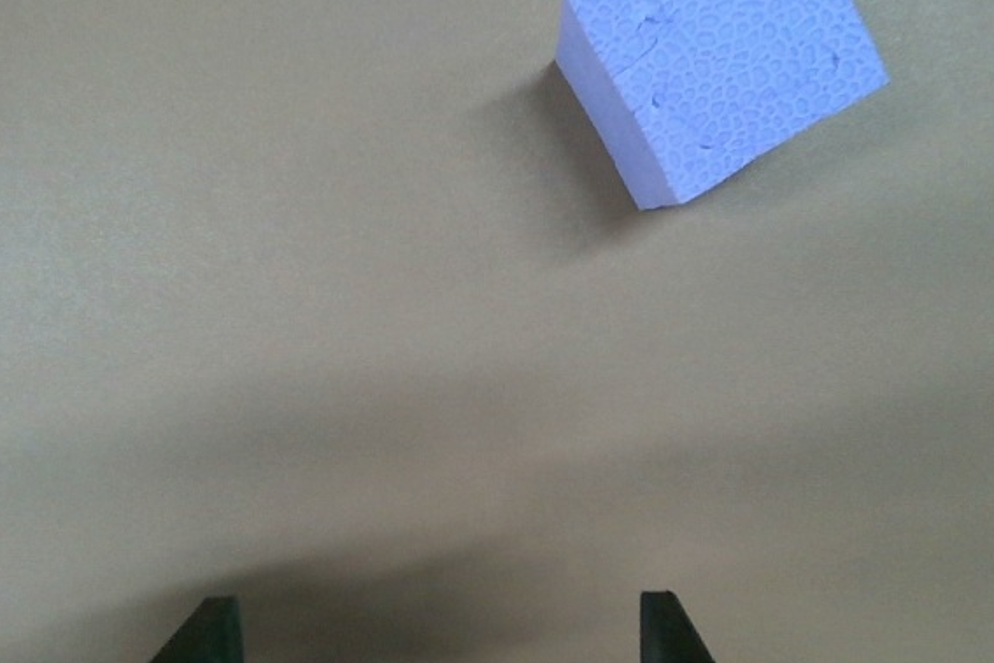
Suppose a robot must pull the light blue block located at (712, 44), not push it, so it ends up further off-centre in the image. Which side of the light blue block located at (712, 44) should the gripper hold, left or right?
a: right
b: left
a
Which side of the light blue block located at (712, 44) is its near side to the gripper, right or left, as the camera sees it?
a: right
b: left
b
